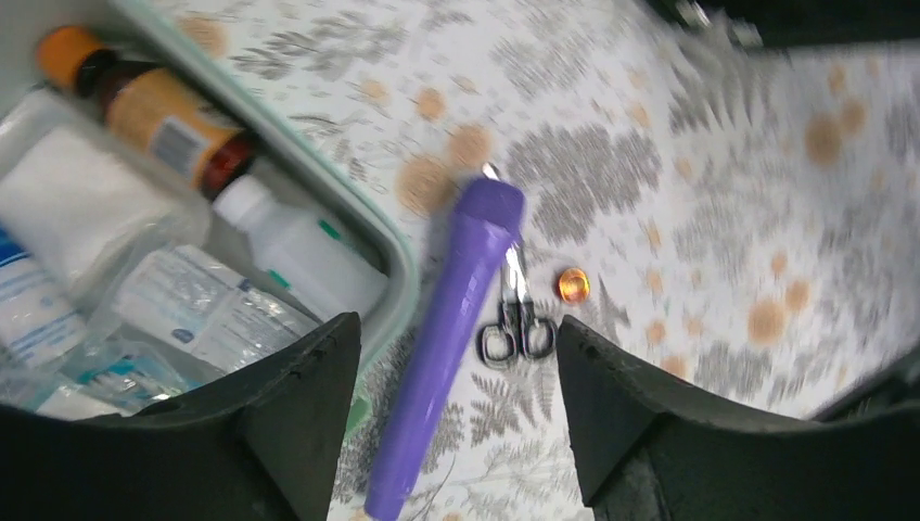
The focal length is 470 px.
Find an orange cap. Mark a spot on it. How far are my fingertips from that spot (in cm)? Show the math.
Where the fingertips would meet: at (455, 324), depth ≈ 14.9 cm
Orange cap: at (65, 48), depth ≈ 22.3 cm
Ahead = object depth - fingertip depth = 22.3 - 14.9 = 7.4 cm
Right of the fingertips ≈ -18.9 cm
Down from the fingertips ≈ -12.3 cm
Straight-line distance = √(ahead² + right² + down²) = √(7.4² + (-18.9)² + (-12.3)²) = 23.7 cm
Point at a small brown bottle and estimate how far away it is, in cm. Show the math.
Position in the image: (157, 114)
Edges: (120, 137), (169, 72)
Apparent size = √((169 - 120)² + (137 - 72)²) = 81 px
Physical size ≈ 4.1 cm
Distance from the camera = focal length · physical size / apparent size = 470 · 4.1 / 81 = 23.8 cm
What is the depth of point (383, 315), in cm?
25.0
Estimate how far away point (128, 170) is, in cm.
25.0
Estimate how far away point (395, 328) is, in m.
0.24
